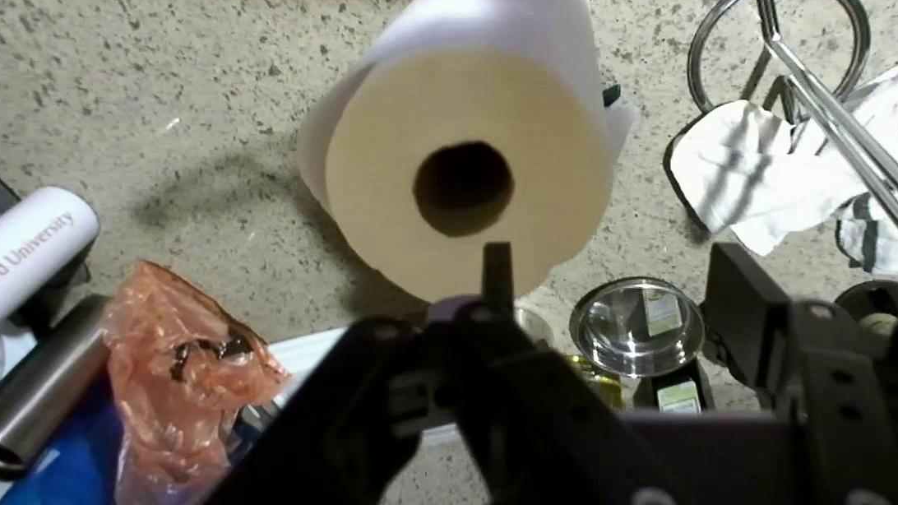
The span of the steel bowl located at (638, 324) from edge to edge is 14 cm.
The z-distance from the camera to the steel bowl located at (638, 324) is 64 cm.
